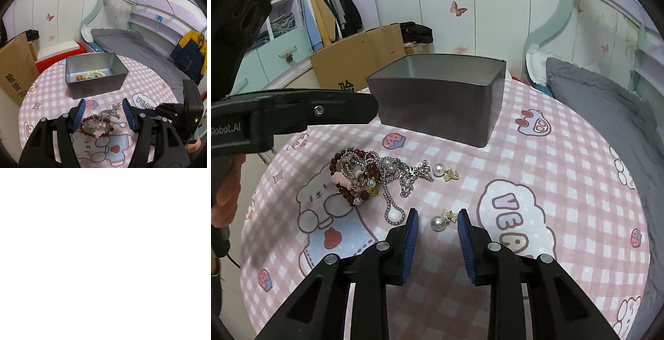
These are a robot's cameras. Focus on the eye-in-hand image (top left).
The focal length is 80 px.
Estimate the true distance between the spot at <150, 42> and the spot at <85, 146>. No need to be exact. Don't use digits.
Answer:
one thousand eight hundred twenty millimetres
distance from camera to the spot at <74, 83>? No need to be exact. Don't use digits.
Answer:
one hundred forty-five millimetres
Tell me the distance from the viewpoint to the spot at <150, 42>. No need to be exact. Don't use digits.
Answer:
one thousand three hundred thirty-five millimetres
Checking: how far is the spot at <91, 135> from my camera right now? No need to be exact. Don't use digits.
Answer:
one hundred twenty-eight millimetres
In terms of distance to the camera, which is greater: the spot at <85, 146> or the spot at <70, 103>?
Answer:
the spot at <70, 103>
